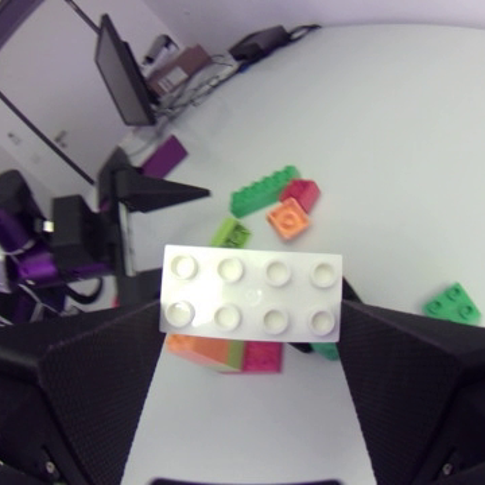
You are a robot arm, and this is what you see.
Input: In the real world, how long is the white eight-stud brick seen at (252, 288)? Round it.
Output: Approx. 3 in
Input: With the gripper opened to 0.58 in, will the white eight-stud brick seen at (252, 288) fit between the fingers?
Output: No
